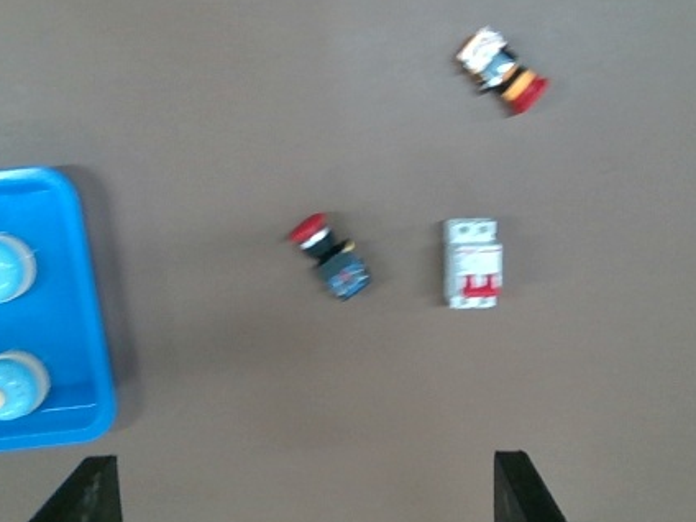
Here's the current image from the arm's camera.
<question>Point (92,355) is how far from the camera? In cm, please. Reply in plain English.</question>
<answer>Point (92,355) appears at a camera distance of 58.9cm.</answer>
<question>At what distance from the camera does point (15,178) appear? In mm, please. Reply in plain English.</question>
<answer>Point (15,178) sits 553mm from the camera.</answer>
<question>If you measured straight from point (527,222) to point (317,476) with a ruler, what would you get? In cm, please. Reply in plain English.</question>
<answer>A straight line from point (527,222) to point (317,476) would be 32.6cm long.</answer>
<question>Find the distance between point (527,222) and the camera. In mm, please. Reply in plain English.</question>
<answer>From the lens, point (527,222) is about 592mm away.</answer>
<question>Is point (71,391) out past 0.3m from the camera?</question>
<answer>yep</answer>
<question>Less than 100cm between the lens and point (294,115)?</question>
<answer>yep</answer>
